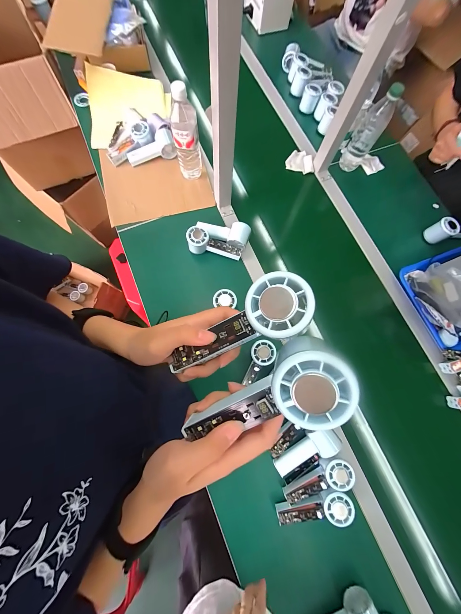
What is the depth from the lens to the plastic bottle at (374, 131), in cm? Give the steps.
Edges: (400, 82), (343, 170)
Physical size across the line of sight ≈ 28.9 cm
Size in pixels = √((400 - 343)² + (170 - 82)²) = 105 px
Focal length ≈ 220 px
Depth = focal length × physical size / size in pixels = 220 × 28.9 / 105 = 60.6 cm
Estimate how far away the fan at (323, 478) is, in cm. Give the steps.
Edges: (282, 489), (355, 473)
Physical size across the line of sight ≈ 15.4 cm
Size in pixels = √((355 - 282)² + (489 - 473)²) = 75 px
Depth = focal length × physical size / size in pixels = 220 × 15.4 / 75 = 45.2 cm
